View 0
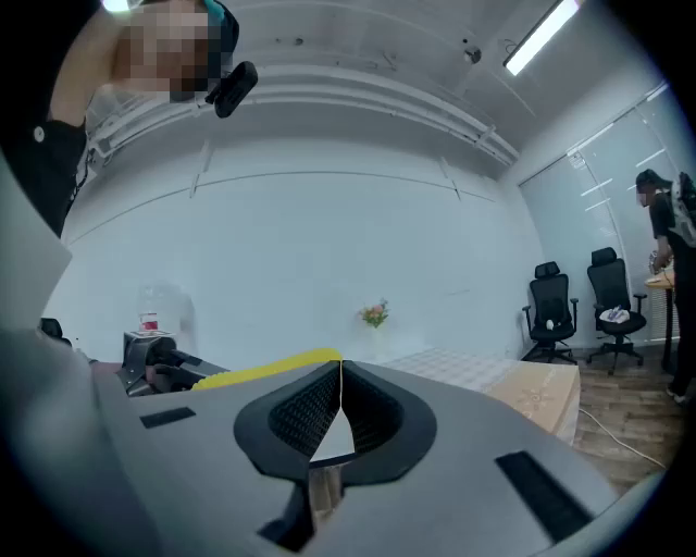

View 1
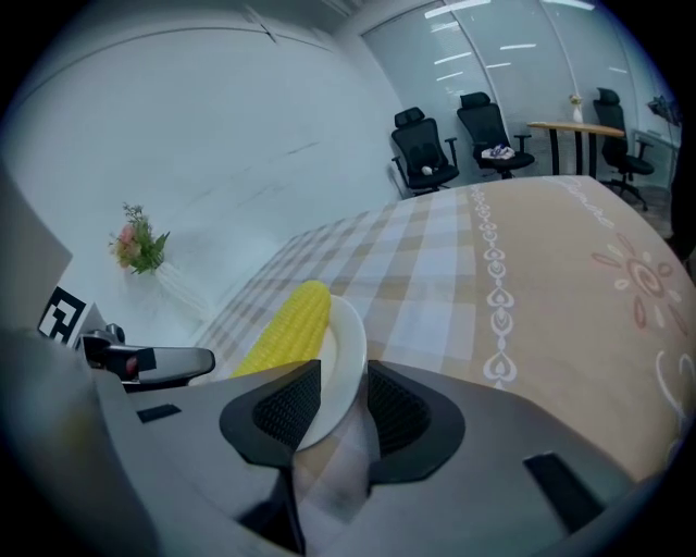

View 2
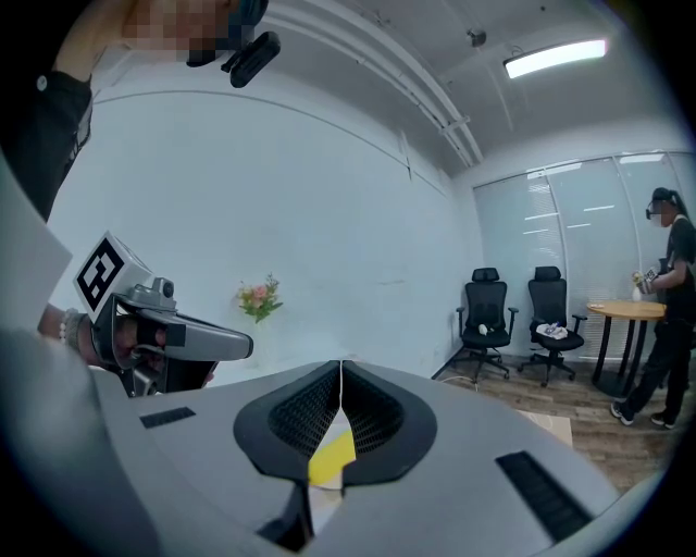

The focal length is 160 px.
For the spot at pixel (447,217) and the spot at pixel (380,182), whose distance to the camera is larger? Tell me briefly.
Looks like the spot at pixel (447,217).
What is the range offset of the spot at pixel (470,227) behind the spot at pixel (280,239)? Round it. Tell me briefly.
Something like 47 inches.
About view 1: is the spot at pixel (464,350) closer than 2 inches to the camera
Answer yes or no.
No.
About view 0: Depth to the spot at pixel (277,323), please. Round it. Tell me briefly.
Around 35 inches.
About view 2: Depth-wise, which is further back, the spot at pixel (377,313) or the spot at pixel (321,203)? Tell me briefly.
Probably the spot at pixel (377,313).
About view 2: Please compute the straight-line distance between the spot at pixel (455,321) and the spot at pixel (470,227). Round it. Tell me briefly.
About 52 inches.
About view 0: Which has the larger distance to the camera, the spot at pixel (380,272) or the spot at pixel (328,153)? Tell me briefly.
The spot at pixel (328,153) lies farther out.
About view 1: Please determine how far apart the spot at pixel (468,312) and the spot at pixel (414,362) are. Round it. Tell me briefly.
I'd say 2 inches.
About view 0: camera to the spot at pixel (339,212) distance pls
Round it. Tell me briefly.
It's roughly 45 inches from the lens.
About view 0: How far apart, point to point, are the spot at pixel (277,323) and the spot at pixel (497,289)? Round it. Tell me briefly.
The distance is about 77 inches.
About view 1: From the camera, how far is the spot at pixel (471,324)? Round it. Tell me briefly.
I'd say 4 inches.
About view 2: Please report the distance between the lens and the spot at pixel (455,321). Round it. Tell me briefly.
Close to 69 inches.
